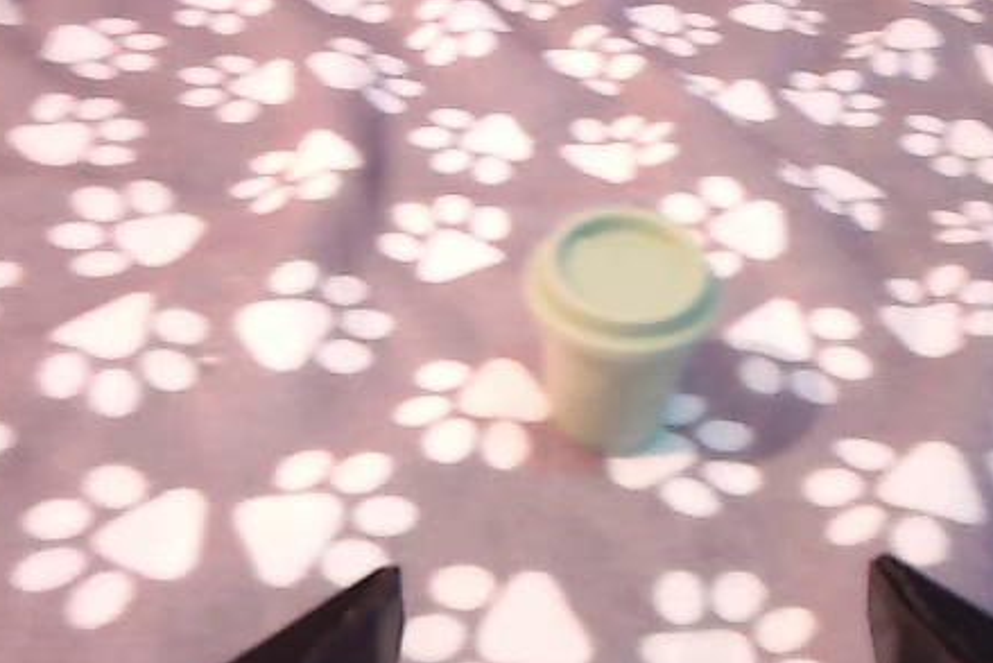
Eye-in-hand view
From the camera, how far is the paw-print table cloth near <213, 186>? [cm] ~26.3 cm
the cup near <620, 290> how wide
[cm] ~3.3 cm
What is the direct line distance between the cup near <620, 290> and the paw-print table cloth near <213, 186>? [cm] ~13.0 cm
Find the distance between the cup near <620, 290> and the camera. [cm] ~18.7 cm
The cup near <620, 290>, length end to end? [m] ~0.047 m
